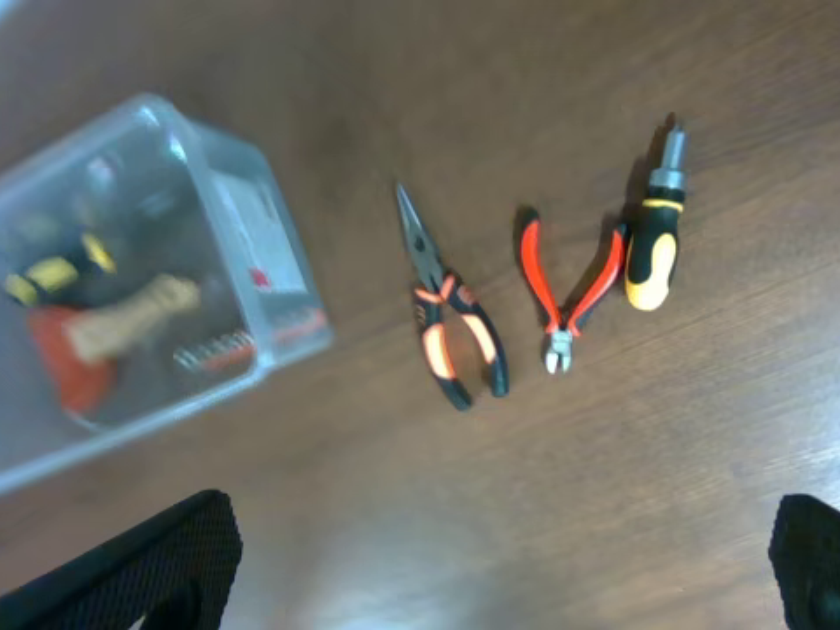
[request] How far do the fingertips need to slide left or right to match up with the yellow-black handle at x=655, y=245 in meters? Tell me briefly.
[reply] My estimate is 0.090 m to the right.
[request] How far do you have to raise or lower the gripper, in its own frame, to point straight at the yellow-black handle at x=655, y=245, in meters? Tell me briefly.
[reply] Move the gripper 0.035 m down.
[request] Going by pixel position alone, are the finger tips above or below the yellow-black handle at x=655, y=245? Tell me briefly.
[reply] The finger tips appear below the yellow-black handle at x=655, y=245 in the photo.
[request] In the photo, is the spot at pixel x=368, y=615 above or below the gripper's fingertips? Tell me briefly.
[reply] In the photo, the spot at pixel x=368, y=615 is below the gripper's fingertips.
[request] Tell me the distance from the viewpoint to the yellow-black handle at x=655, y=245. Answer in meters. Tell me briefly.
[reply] 0.345 m, roughly.
